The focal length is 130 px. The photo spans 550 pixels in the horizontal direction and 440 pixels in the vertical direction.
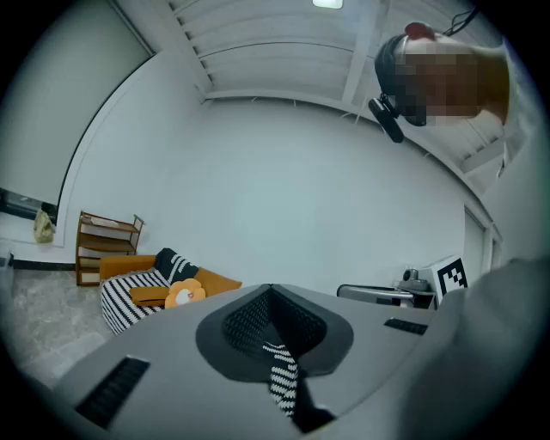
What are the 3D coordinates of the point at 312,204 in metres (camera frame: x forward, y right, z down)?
(1.088, 0.330, -0.135)

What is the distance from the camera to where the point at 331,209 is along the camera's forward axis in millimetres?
1061

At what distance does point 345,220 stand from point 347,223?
0.032 meters

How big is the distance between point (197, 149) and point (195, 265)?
136.7 centimetres

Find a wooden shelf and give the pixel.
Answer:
(106,244)

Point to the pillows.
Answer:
[179, 298]

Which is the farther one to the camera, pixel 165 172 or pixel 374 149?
pixel 165 172

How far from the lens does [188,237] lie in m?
1.152

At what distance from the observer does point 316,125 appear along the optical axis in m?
1.263

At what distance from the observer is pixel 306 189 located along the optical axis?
3.669 ft

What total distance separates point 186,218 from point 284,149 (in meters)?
1.250

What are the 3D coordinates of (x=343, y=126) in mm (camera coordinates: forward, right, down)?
(1235, 821, -1107)

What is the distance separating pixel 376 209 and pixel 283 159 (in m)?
1.016

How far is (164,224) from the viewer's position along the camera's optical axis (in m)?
1.218

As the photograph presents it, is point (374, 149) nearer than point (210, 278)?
No

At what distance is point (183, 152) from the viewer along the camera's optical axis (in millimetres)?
1388

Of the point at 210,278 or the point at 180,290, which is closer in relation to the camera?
the point at 180,290

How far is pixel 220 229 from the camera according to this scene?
1129 millimetres

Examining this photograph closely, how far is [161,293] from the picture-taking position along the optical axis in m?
0.690
